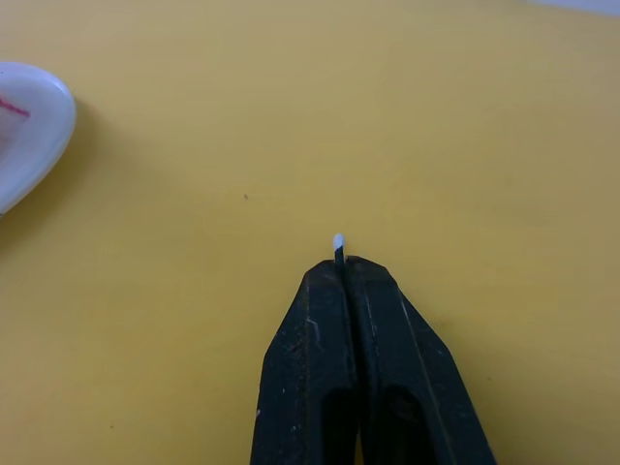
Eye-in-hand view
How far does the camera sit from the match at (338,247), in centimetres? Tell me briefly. Relative to the camera, the match at (338,247) sits at a depth of 10.1 cm.
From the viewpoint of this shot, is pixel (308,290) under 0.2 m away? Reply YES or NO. YES
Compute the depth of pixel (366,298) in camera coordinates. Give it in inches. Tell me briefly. Pixel (366,298) is at a depth of 2.9 in.
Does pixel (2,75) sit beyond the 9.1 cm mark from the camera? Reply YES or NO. YES
